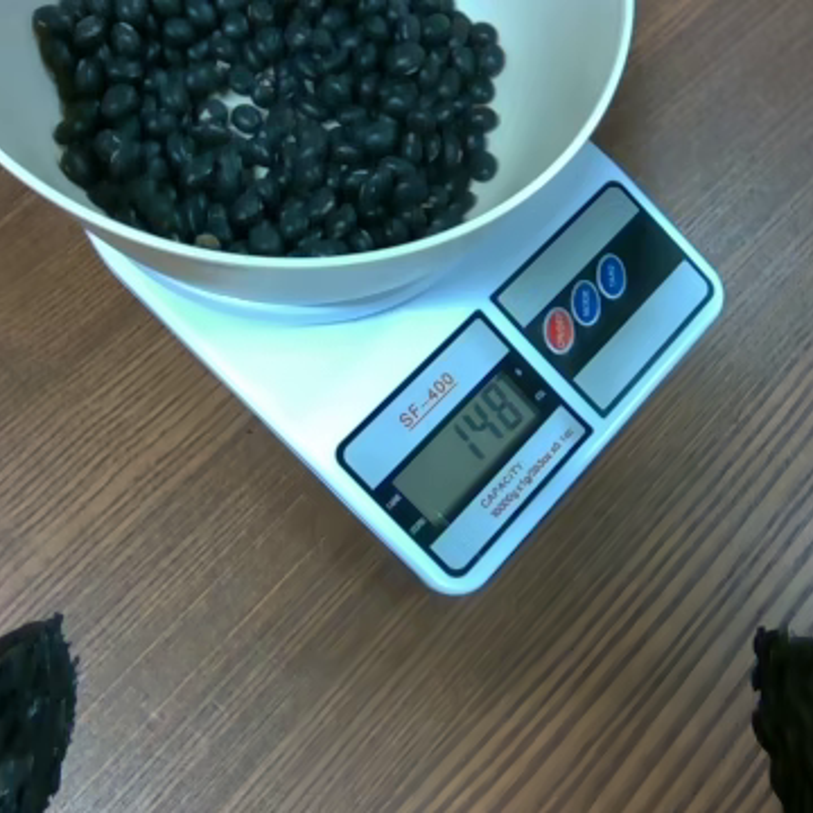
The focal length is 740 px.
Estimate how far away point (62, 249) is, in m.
0.25
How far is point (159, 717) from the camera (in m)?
0.22
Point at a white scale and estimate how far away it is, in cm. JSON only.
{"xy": [452, 403], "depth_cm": 23.5}
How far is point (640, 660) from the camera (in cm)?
24.8
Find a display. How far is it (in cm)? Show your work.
Pixel: (477, 439)
Edges: (415, 506), (521, 391)
Size in pixels = √((521 − 415)² + (506 − 391)²) = 156 px
Actual size ≈ 5.1 cm
Depth = focal length × actual size / size in pixels = 740 × 5.1 / 156 = 24.2 cm
